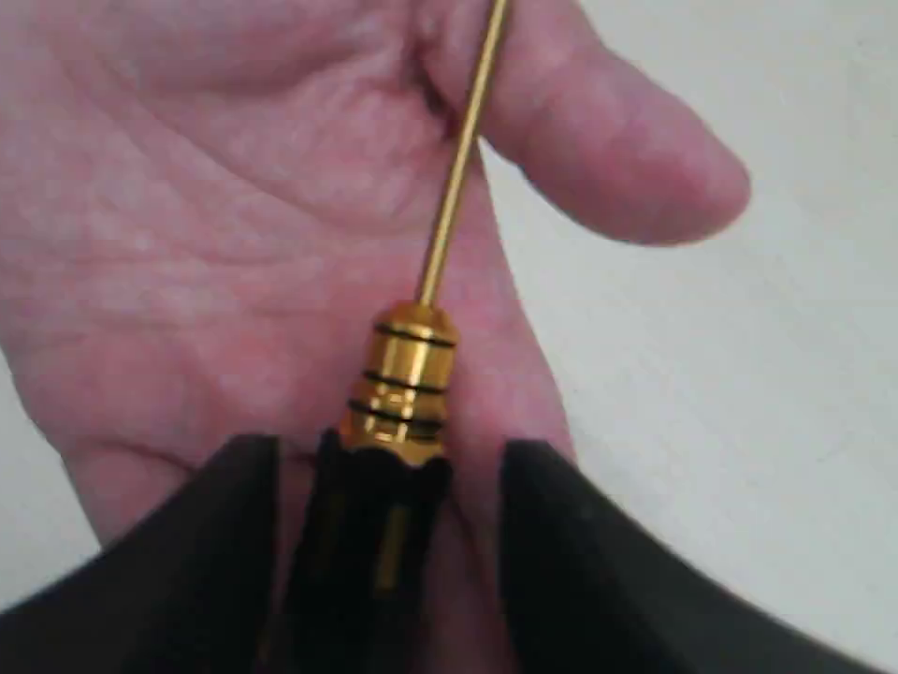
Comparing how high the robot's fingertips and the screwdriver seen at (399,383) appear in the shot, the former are lower.
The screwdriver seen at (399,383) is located 20 mm from the end effector's fingertips.
